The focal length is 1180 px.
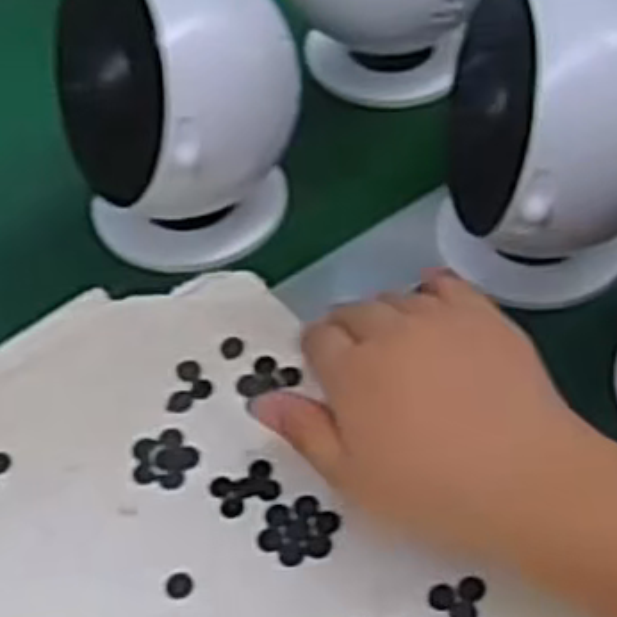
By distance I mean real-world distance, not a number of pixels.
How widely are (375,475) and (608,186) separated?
0.478 ft

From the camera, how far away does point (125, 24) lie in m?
0.478

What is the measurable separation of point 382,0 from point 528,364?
228 millimetres

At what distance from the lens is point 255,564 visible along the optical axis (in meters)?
0.430

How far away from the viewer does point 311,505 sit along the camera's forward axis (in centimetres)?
44.5

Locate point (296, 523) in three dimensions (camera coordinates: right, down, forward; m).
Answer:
(-0.005, 0.081, 0.440)

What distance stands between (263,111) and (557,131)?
0.436 ft

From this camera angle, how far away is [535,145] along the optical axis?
1.410 feet

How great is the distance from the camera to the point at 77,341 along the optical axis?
501 mm

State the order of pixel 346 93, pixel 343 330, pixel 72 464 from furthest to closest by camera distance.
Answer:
pixel 346 93 > pixel 72 464 > pixel 343 330

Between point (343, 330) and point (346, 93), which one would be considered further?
point (346, 93)

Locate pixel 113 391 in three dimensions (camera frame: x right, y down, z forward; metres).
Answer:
(-0.078, 0.034, 0.485)

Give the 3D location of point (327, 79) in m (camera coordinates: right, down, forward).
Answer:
(0.011, -0.115, 0.617)

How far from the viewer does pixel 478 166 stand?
1.544ft

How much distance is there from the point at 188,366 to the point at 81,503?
0.238ft

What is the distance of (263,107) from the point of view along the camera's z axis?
50.5cm

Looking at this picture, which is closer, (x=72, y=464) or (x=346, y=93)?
(x=72, y=464)

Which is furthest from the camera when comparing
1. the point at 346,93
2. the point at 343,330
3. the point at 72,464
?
the point at 346,93

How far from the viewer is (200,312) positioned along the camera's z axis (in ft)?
1.661

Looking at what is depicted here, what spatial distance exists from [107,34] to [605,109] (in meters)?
0.198

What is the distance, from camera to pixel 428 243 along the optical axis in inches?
20.92

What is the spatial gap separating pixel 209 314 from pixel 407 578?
0.490 ft
